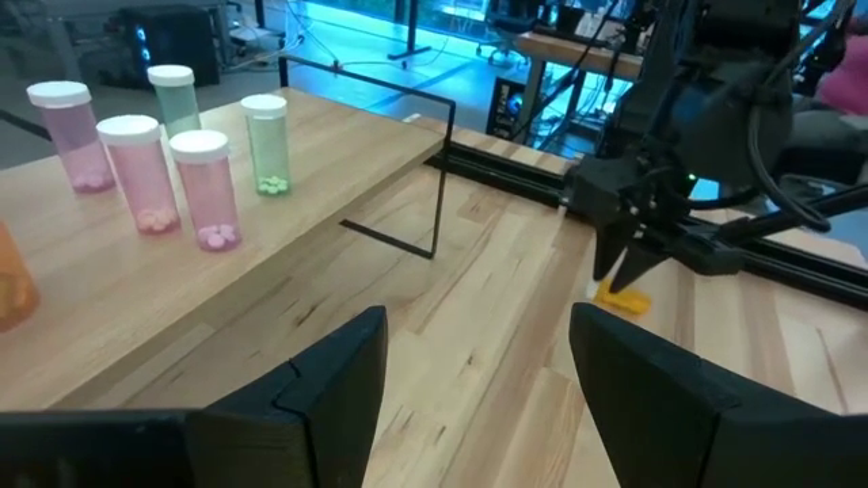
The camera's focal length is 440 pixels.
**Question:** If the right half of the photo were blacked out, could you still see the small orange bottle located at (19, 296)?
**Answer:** yes

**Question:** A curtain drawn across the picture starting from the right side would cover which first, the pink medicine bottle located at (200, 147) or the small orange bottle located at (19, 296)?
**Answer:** the pink medicine bottle

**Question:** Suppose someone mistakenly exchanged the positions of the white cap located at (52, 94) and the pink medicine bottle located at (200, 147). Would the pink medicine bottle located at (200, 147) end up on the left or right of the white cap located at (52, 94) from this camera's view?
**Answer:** left

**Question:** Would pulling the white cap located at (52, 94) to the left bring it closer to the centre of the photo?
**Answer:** no

